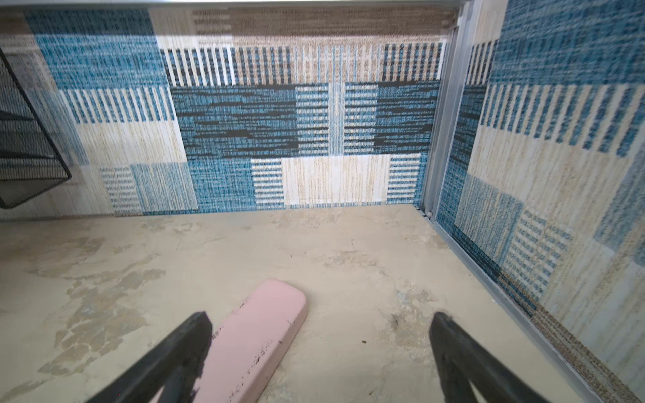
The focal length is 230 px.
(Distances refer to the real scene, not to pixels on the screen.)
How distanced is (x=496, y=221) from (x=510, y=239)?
3.4 cm

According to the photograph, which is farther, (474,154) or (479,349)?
(474,154)

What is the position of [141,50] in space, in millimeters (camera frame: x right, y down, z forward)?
(-336, -263, 429)

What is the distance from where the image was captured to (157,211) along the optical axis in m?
0.55

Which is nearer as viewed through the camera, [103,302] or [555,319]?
[555,319]

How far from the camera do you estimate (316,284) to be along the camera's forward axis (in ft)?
1.09

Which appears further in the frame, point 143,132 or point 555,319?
point 143,132

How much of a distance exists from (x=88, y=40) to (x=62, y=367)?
19.65 inches

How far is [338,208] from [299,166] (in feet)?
0.42

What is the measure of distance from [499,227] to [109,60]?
0.75m

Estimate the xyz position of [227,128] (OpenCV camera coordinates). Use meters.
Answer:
(-0.198, -0.145, 0.493)

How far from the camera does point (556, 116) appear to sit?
10.56 inches

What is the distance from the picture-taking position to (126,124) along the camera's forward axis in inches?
18.89

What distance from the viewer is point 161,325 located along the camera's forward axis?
278mm

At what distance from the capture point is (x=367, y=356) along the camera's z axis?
0.24m

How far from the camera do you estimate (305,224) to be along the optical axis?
47.1cm

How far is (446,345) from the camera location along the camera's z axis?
0.278 ft
